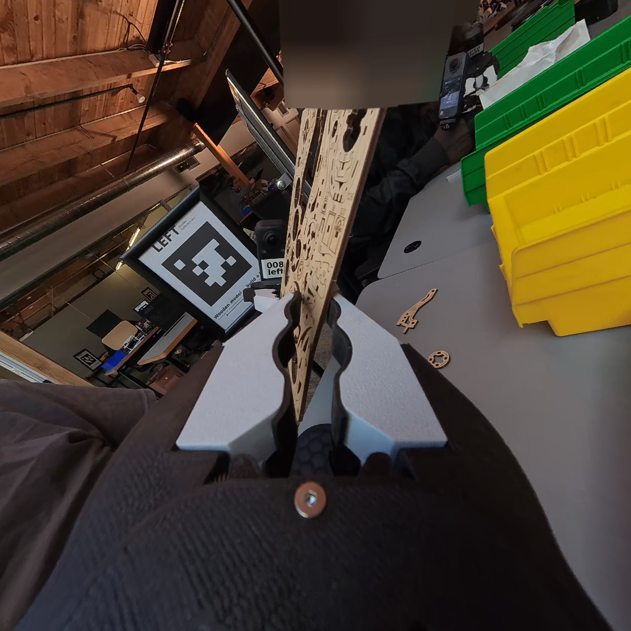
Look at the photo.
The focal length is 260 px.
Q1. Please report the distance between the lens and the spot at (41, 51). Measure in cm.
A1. 273.9 cm

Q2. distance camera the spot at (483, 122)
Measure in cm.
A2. 48.8 cm

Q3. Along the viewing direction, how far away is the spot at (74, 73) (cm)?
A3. 299.6 cm

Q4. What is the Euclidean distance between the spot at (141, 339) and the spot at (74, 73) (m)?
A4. 3.114 m

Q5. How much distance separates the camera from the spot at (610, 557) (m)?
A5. 0.129 m

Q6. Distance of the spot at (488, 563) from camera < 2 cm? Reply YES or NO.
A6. NO

